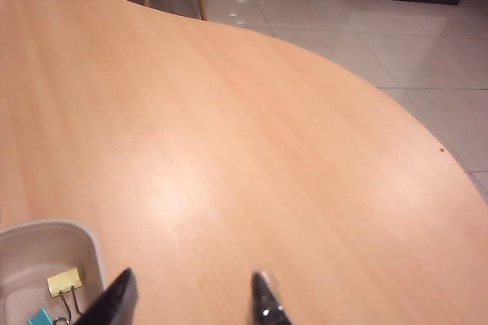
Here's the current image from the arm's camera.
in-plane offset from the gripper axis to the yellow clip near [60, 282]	left by 14 centimeters, down by 20 centimeters
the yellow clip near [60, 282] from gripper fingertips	29 centimeters
